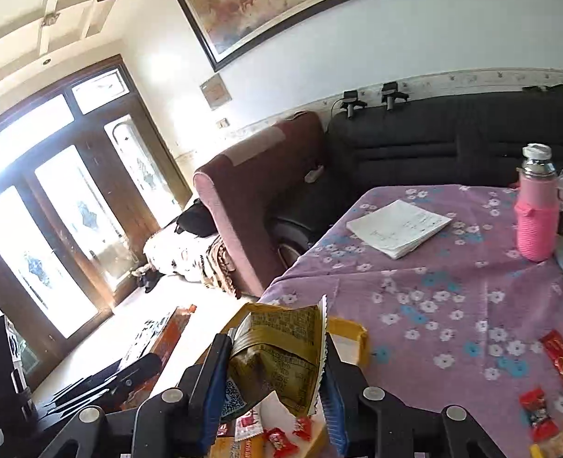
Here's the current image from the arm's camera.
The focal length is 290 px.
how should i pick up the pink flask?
grip it around the body, keep it upright
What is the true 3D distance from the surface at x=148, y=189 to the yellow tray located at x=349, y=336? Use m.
The 3D distance between the surface at x=148, y=189 and the yellow tray located at x=349, y=336 comes to 3.22 meters.
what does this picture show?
it shows a robot-style gripper holding up a wrinkled packet in a living room, beside a table with a floral cloth.
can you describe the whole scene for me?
a black gripper is holding a crumpled packet near a table covered with a purple flowery cloth, with a pink flask, some papers and small red packets on it. behind the table there's a dark sofa against a pale wall with a framed picture. on the left, bright light comes in through wood-framed glass doors.
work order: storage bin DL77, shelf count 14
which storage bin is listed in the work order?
the storage bin listed is DL77.
